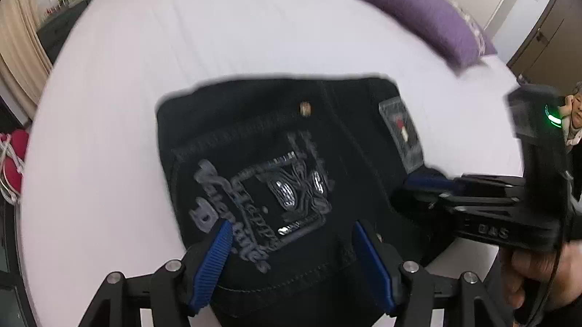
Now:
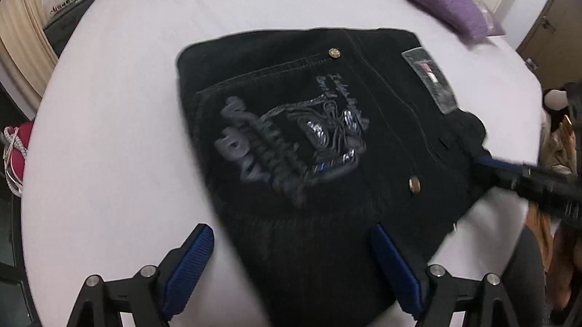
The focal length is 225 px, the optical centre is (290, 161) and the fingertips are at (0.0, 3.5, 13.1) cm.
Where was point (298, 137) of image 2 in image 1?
[267, 200]
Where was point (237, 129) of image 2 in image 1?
[208, 199]
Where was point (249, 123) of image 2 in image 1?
[220, 189]
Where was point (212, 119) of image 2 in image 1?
[186, 183]
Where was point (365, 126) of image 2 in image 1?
[331, 187]
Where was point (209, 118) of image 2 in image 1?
[183, 182]
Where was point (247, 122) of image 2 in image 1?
[218, 188]
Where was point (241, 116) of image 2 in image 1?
[213, 181]
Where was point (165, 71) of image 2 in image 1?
[147, 116]
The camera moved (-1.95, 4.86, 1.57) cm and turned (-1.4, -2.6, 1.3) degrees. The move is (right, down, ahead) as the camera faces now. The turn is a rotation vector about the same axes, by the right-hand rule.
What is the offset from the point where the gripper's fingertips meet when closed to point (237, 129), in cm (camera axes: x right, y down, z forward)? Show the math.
Match in image 1: (208, 199)
Lens distortion: small
With the camera's turn undone = (208, 199) rotated by (1.4, 2.6, -1.3) degrees = (220, 195)
Parallax in y = 195 - 129 = 66 px
Pixels from centre = 195 - 161 = 34 px
Depth = (focal length * move down - pixels from centre * move ahead) / parallax = (225 * 4.86 - 34 * 1.57) / 66 = (1093.5 - 53.38) / 66 = 1040.12 / 66 = 15.8 cm
Right of the camera = (x - centre x) * depth / focal length = (237 - 290) * 15.8 / 225 = -3.7 cm
Down from the camera = (y - centre y) * depth / focal length = (129 - 161) * 15.8 / 225 = -2.2 cm
From the fingertips = (right, down, depth) - fingertips = (-3.7, -2.2, 15.8) - (0.0, 3.5, 13.1) = (-3.7, -5.7, 2.7) cm
Would closing now pinch that exact spot? no
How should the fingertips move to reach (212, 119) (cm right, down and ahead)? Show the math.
Match in image 1: (186, 183)
Lens distortion: too large to triangulate
Depth by eye ~ 15.8 cm
Right of the camera ~ -5.8 cm
Down from the camera ~ -3.1 cm
From the fingertips = (right, down, depth) - fingertips = (-5.8, -3.1, 15.8) - (0.0, 3.5, 13.1) = (-5.8, -6.6, 2.7) cm
Would closing now pinch that exact spot? no
